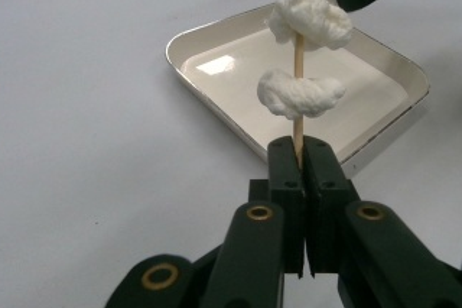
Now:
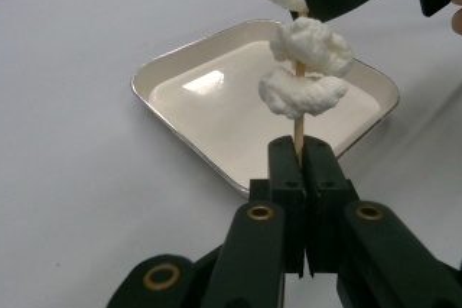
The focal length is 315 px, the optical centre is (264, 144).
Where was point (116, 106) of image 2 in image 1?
[149, 74]
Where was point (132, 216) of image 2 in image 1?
[167, 180]
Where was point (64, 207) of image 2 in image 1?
[102, 167]
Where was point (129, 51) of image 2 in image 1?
[161, 22]
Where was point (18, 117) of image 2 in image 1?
[54, 78]
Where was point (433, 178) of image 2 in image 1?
[459, 168]
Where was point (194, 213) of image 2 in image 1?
[227, 182]
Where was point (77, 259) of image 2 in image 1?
[116, 216]
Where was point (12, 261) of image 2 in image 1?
[55, 212]
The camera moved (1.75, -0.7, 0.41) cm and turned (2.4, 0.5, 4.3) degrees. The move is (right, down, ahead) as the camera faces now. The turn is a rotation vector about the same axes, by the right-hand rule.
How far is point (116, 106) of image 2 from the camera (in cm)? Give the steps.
Match in image 1: (149, 74)
Lens distortion: small
With the camera's turn undone = (149, 74) rotated by (-2.4, -0.5, -4.3) degrees = (142, 96)
Parallax in x = 142 − 116 = 26 px
Pixels from centre = 142 − 264 = -122 px
Depth = (focal length × move right − pixels from centre × move ahead) ÷ parallax = (315 × 1.75 − (-122) × 0.41) ÷ 26 = (551.25 − (-50.02)) ÷ 26 = 601.27 ÷ 26 = 23.1 cm
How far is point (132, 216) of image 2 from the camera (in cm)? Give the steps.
Match in image 1: (167, 180)
Lens distortion: small
With the camera's turn undone = (167, 180) rotated by (-2.4, -0.5, -4.3) degrees = (167, 201)
Parallax in x = 167 − 132 = 35 px
Pixels from centre = 167 − 264 = -97 px
Depth = (focal length × move right − pixels from centre × move ahead) ÷ parallax = (315 × 1.75 − (-97) × 0.41) ÷ 35 = (551.25 − (-39.77)) ÷ 35 = 591.02 ÷ 35 = 16.9 cm
